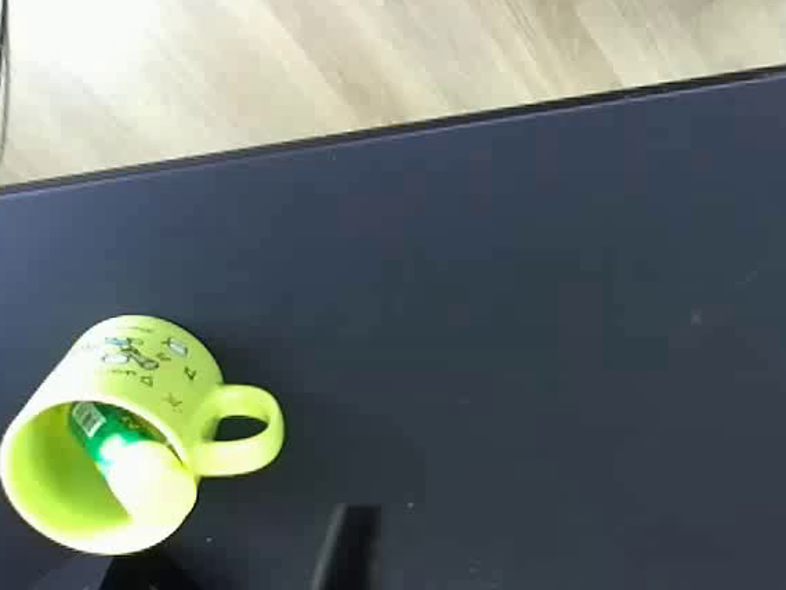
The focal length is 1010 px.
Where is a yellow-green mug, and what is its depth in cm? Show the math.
Pixel: (141, 368)
Edge pixels: (61, 544), (209, 354)
Span in pixels = √((209 - 61)² + (544 - 354)²) = 241 px
True span ≈ 11.8 cm
Distance = focal length · true span / span in pixels = 1010 · 11.8 / 241 = 49.5 cm
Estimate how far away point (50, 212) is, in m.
0.503
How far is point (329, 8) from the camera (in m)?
1.184
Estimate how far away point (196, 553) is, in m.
0.600
